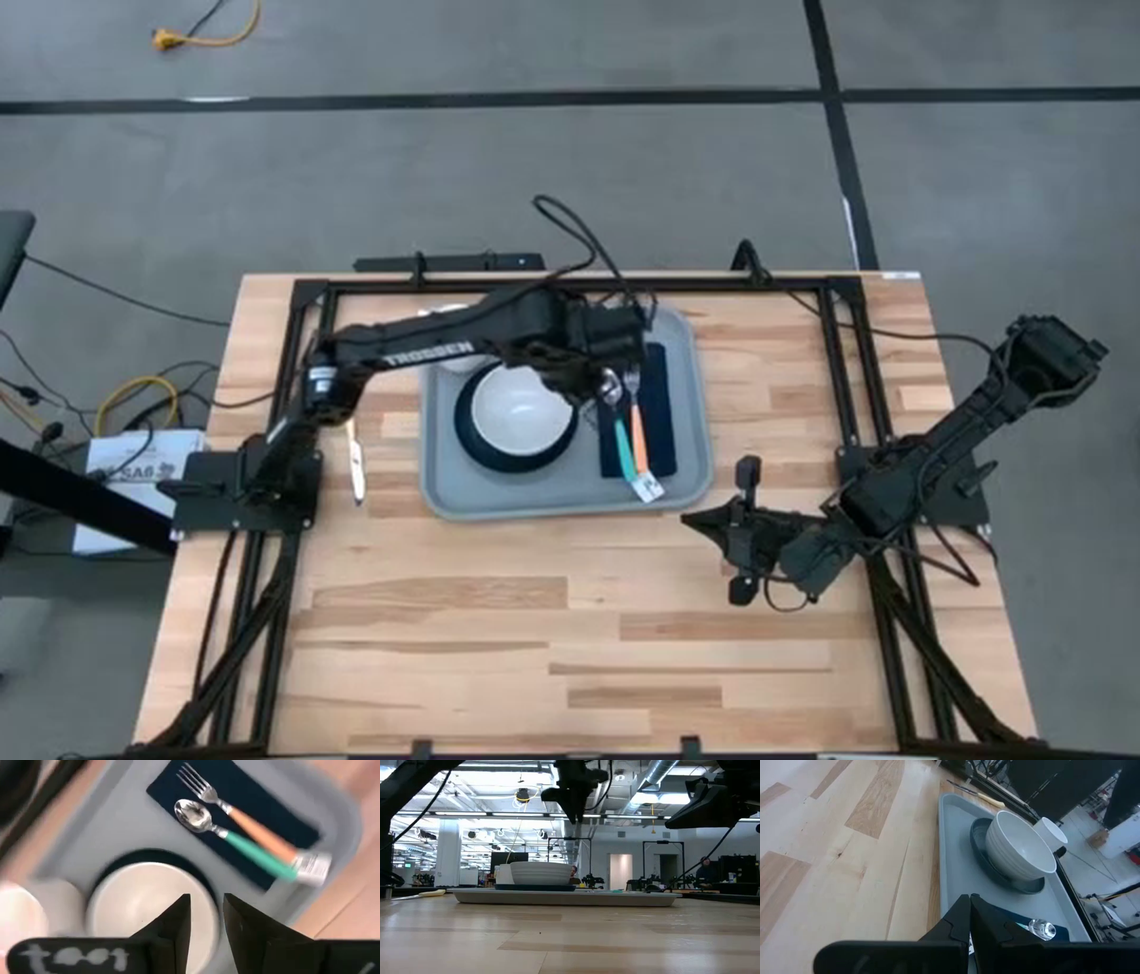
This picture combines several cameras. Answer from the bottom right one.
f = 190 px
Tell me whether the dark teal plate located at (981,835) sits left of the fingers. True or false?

false

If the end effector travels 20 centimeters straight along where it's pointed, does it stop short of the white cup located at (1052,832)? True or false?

true

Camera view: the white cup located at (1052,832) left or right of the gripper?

right

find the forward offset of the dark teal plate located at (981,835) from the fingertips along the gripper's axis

300 millimeters

